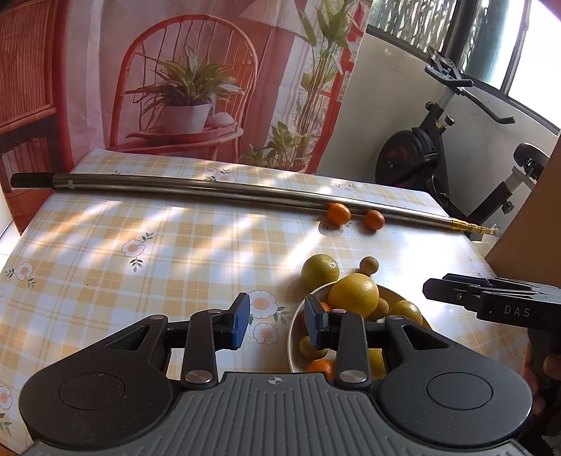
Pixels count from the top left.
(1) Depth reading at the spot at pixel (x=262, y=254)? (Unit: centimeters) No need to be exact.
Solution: 35
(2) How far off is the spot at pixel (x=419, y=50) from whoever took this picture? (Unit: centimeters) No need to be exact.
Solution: 116
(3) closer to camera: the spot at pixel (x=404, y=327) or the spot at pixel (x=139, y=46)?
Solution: spot at pixel (x=404, y=327)
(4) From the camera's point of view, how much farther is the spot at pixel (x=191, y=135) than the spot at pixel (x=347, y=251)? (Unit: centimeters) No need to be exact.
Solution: 27
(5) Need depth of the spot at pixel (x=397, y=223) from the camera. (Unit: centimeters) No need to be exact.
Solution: 50
